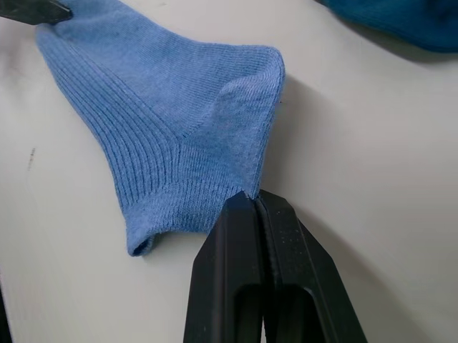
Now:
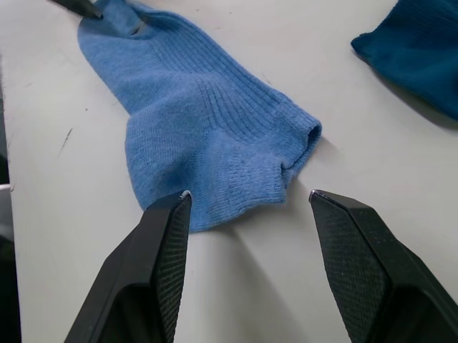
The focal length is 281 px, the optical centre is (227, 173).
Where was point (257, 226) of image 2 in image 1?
hidden
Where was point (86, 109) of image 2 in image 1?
[45, 125]
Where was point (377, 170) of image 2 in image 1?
[349, 127]
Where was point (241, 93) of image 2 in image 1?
[191, 72]
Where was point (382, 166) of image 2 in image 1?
[354, 122]
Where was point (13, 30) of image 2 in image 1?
out of view
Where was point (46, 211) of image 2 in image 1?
[25, 239]
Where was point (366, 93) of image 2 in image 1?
[326, 42]
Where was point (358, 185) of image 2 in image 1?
[330, 148]
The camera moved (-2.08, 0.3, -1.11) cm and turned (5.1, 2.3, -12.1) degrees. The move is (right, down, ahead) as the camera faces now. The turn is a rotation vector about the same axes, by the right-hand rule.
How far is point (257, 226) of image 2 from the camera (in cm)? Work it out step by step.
Match in image 1: hidden, so can't triangulate
Depth ≈ 12.0 cm
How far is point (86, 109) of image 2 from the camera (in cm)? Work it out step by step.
Match in image 1: (45, 125)
Lens distortion: small
Corrected for the turn = (45, 125) rotated by (-5.1, -2.3, 12.1) degrees = (44, 111)
Parallax in x = 44 - 86 = -42 px
Pixels from centre = 44 - 227 = -183 px
Depth = (focal length · move right - pixels from centre · move ahead) / parallax = (281 · (-2.08) - (-183) · (-1.11)) / (-42) = (-584.48 - 203.13) / (-42) = -787.61 / (-42) = 18.8 cm
